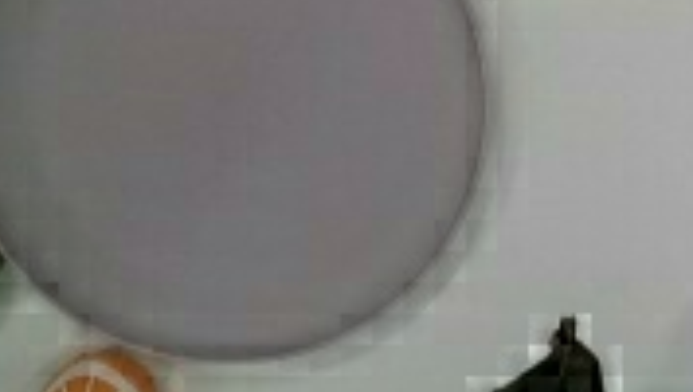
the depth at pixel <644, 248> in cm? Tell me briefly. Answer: The depth is 53.4 cm.
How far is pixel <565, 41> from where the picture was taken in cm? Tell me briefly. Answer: Close to 53.8 cm.
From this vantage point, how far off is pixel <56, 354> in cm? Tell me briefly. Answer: That's 56.9 cm.
